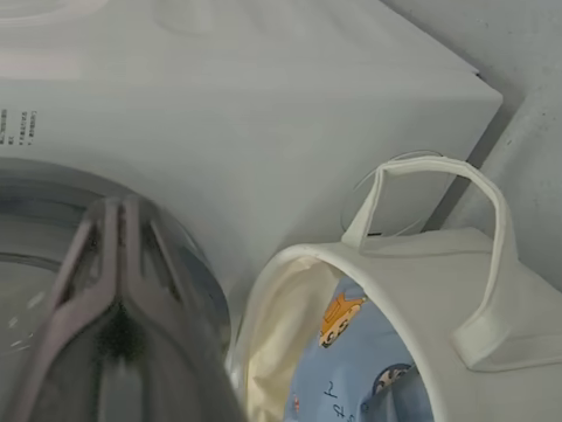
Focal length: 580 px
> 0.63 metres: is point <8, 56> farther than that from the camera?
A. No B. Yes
A. No
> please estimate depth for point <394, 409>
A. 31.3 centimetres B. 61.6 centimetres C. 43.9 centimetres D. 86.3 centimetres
C. 43.9 centimetres
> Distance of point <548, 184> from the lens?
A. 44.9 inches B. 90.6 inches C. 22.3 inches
C. 22.3 inches
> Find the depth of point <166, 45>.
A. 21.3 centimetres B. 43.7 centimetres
B. 43.7 centimetres
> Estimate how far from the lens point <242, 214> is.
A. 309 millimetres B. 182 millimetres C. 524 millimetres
C. 524 millimetres
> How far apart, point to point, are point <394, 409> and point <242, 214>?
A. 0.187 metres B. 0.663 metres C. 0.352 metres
A. 0.187 metres
